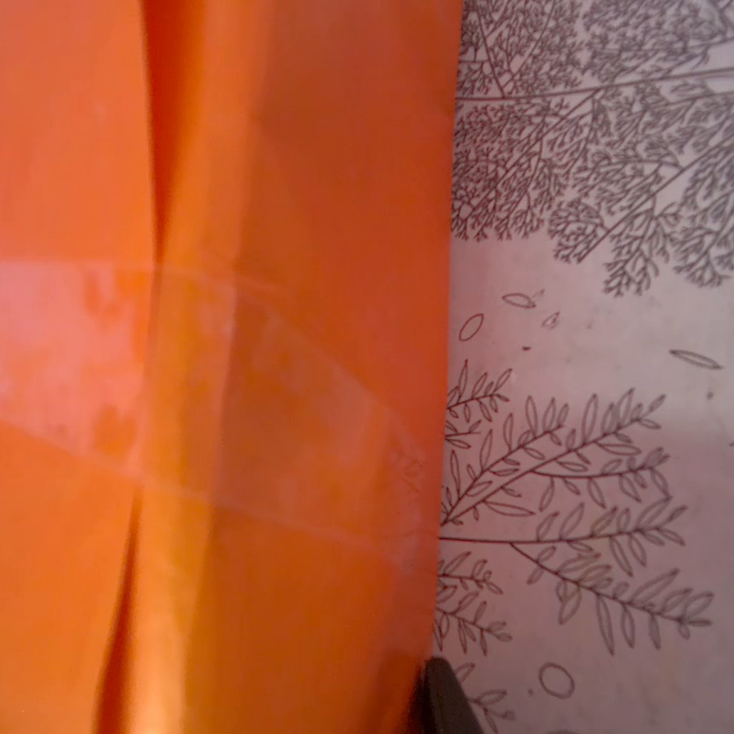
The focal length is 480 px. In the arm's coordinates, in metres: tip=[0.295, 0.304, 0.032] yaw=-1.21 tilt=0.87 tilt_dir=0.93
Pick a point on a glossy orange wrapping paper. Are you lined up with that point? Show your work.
Glossy orange wrapping paper: at (112, 561)
Spot straight below the gripper: (376, 688)
Error right in the picture: about 0.000 m
Error up in the picture: about 0.025 m
Picture right, in the arm's axes = (cos(yaw), sin(yaw)) = (cos(-1.21), sin(-1.21)) = (0.353, -0.936)
Picture up, in the arm's axes = (-sin(yaw), cos(yaw)) = (0.936, 0.353)
Move = error right * picture right + error up * picture up = 0.000 * (0.353, -0.936) + 0.025 * (0.936, 0.353) = (0.023, 0.009) m
New position = tip + move = (0.295, 0.304) + (0.023, 0.009) = (0.318, 0.313) m
Distance to move = sqrt(0.023^2 + 0.009^2) = 0.025 m
Lined up (within 0.02 m)? 0.025 >= 0.02, so no
